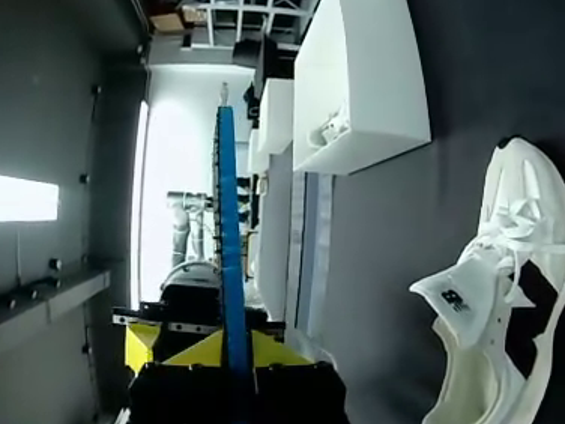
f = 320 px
* **deeper object, the point at (344, 203) vs the point at (32, 99):** point at (32, 99)
* **the point at (113, 188) range from camera (m):** 4.5
* **3D distance between the point at (138, 118) and the point at (113, 188) (m):** 1.2
* **which nearer the point at (90, 251) vs the point at (56, 379):** point at (56, 379)
* **the point at (138, 118) camera distance (m):** 4.5
* **distance from camera to the point at (340, 262) (m):** 0.8
* **d(the point at (344, 203), the point at (56, 379)) (m):** 4.6
* **line length the point at (90, 251) to the point at (32, 99) (m):** 2.7
